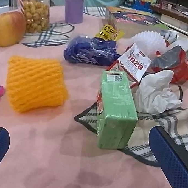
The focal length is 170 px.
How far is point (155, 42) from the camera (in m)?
0.283
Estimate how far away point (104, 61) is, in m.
0.300
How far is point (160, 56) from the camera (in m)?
0.264
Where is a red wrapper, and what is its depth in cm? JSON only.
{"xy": [177, 63], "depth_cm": 23.6}
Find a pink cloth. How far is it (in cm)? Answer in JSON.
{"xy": [59, 173], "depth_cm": 13.9}
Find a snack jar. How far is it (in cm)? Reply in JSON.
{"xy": [34, 6], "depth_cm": 42.3}
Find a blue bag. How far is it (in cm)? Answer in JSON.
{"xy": [89, 53], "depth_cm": 28.3}
